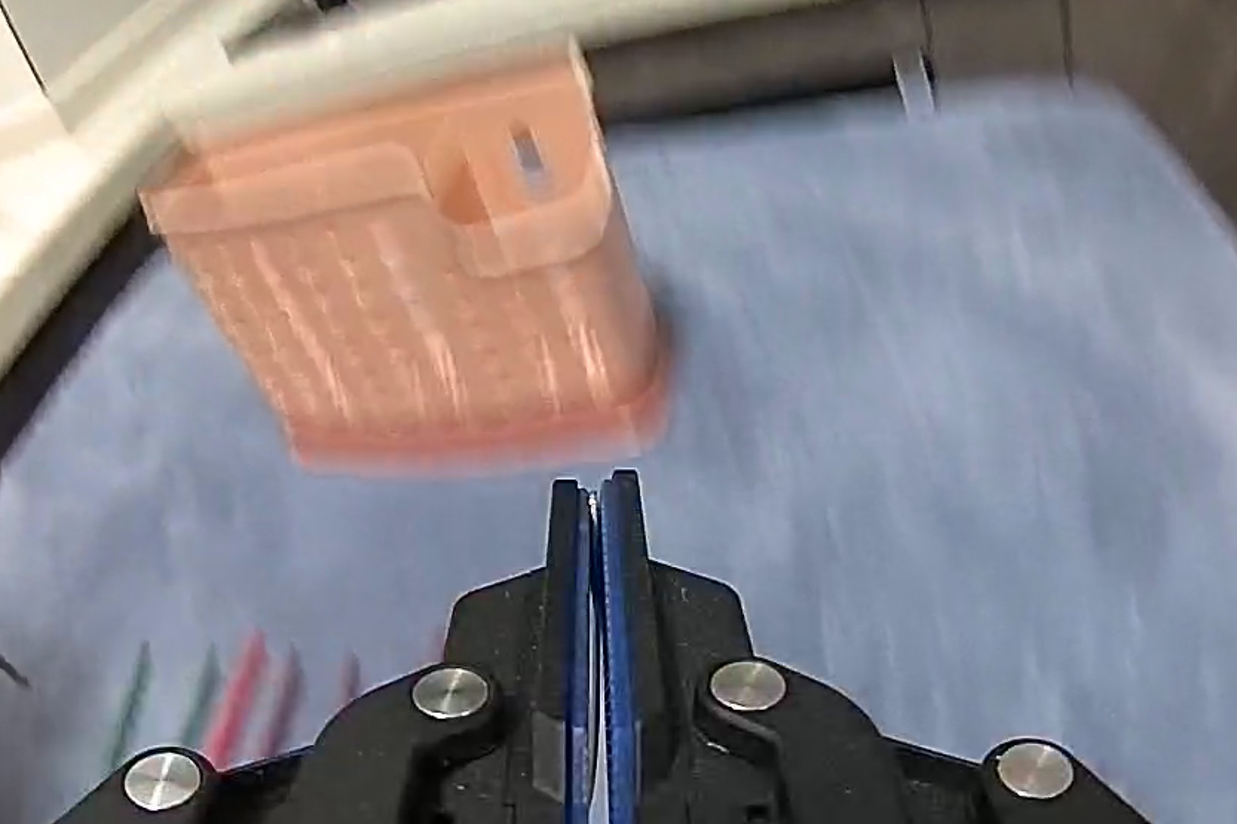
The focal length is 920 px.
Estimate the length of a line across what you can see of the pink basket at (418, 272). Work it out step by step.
Real size ≈ 15.6 cm
Edge pixels: (360, 109), (451, 461)
Apparent size = sqrt((451 - 360)^2 + (461 - 109)^2) = 364 px
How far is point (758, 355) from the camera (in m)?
0.396
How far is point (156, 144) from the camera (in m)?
0.776
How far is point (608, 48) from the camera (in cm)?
72.3
